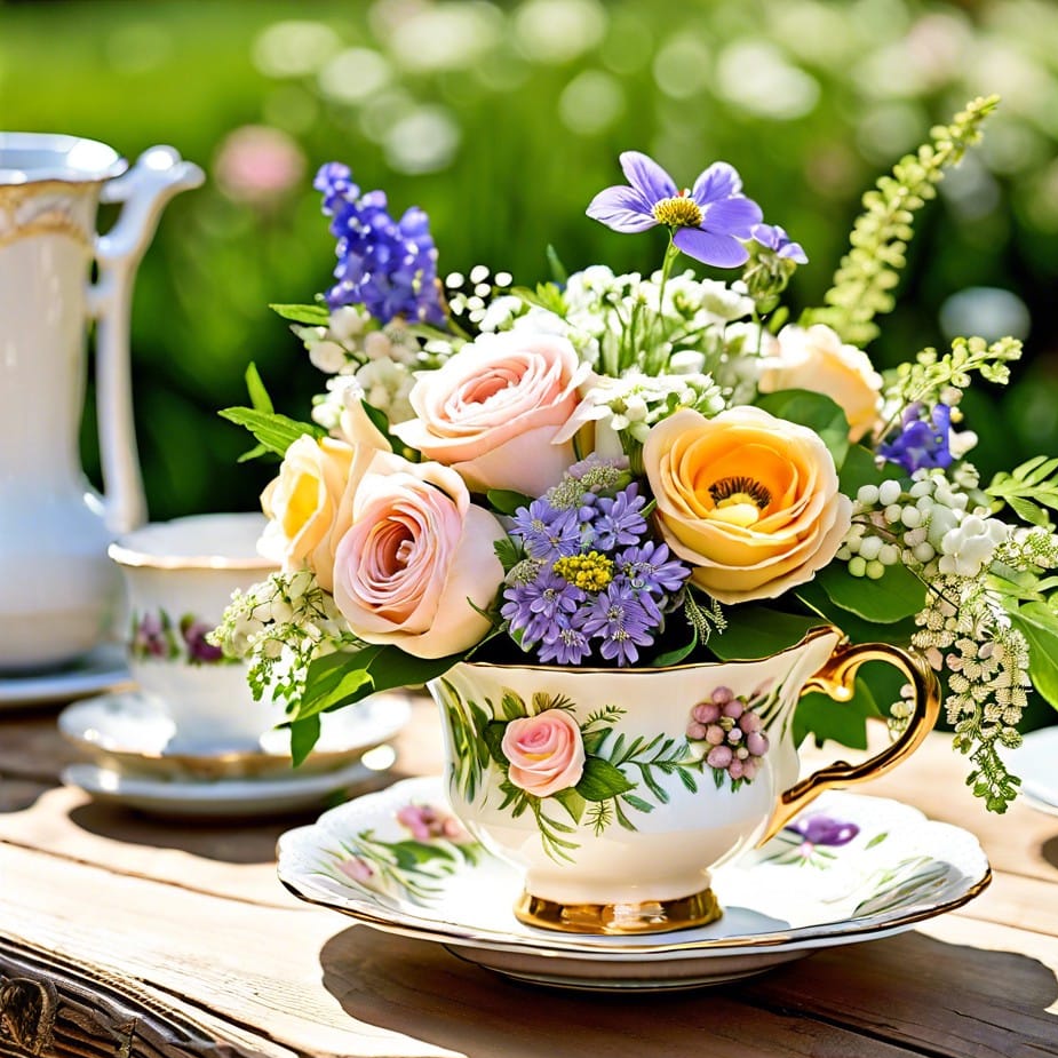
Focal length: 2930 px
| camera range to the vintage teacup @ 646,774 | 0.639 m |
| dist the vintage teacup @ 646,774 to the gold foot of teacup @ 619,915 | 0.037 m |
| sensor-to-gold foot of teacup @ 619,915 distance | 0.656 m |
